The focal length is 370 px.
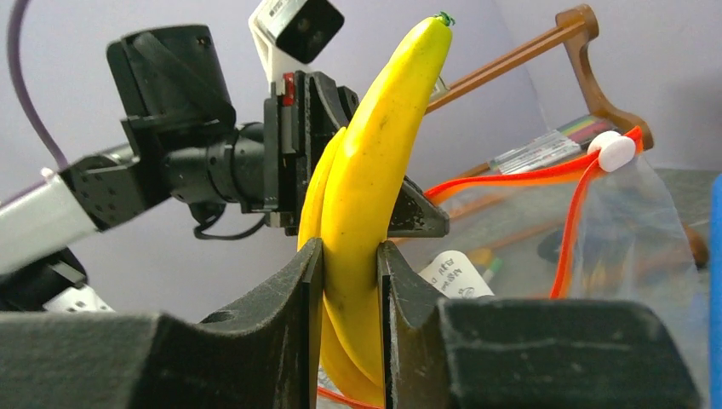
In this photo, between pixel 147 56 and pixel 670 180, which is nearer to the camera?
pixel 147 56

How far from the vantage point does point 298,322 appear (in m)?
0.090

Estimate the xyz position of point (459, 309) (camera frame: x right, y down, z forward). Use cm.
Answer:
(0.9, 1.0, 3.5)

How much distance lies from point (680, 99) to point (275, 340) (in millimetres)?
688

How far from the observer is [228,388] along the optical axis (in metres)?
0.053

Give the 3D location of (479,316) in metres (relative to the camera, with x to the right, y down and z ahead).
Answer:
(0.010, 0.010, 0.033)

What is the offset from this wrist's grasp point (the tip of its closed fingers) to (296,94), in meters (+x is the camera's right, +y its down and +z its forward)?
(-0.036, -0.083, 0.069)

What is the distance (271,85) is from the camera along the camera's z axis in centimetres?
22.1

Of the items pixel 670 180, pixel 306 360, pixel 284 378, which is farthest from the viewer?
pixel 670 180

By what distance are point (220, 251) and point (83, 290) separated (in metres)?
0.300

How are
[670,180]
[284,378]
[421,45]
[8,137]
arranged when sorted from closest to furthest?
[284,378] → [421,45] → [670,180] → [8,137]

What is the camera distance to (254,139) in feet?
0.799

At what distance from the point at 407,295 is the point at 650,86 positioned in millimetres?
670

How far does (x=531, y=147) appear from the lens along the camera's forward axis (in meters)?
0.511

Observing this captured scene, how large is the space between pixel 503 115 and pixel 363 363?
0.767 m

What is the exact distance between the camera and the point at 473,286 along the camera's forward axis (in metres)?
0.227

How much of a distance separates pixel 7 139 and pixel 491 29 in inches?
36.50

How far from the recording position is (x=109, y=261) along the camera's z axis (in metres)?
0.676

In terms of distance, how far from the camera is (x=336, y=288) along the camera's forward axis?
0.135 metres

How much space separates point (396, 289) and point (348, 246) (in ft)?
0.144

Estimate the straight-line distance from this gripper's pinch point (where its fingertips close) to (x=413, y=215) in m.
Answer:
0.074

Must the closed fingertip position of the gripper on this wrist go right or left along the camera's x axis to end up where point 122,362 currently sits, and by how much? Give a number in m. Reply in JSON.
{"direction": "left", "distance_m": 0.016}

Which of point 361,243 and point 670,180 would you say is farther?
point 670,180

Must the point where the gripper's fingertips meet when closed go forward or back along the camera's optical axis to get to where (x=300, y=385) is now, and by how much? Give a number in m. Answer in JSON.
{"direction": "back", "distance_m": 0.058}

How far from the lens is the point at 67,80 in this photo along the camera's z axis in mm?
648

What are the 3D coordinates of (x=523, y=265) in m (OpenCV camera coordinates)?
(0.238, 0.096, 0.564)

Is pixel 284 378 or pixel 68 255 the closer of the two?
pixel 284 378
